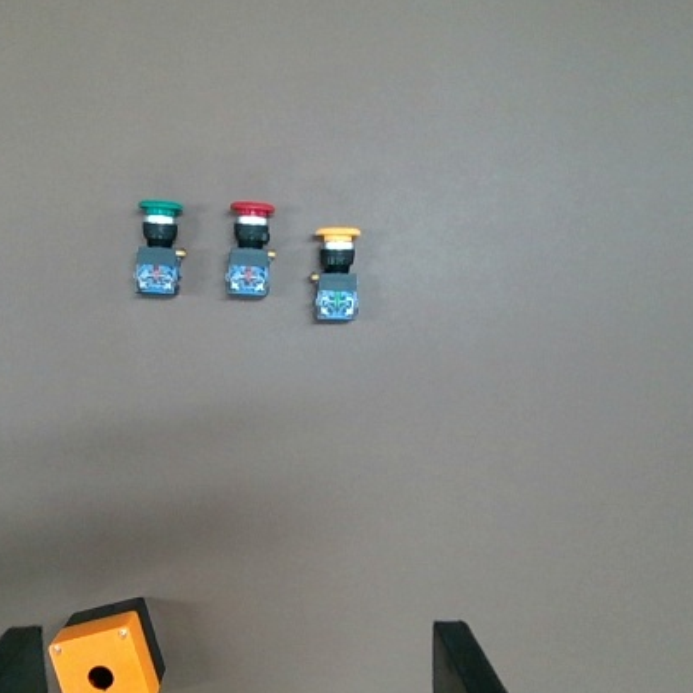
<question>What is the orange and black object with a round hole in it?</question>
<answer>A box, likely a push-button enclosure</answer>
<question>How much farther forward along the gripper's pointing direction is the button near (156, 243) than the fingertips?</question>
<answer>16.3 in</answer>
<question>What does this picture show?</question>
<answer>It shows push-button switches and a small box on a grey surface, seen from a gripper's camera.</answer>
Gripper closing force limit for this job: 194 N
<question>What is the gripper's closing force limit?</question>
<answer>194 N</answer>
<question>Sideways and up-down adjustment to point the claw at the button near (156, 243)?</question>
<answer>Left by 3.6 in, up by 5.6 in</answer>
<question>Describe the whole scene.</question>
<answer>A few electrical parts with coloured mushroom-shaped caps lie in a loose row on a plain grey surface. At the lower left is a box with a round hole in its face, beside a dark gripper finger, and another dark finger shows at the bottom edge. The rest of the surface is empty.</answer>
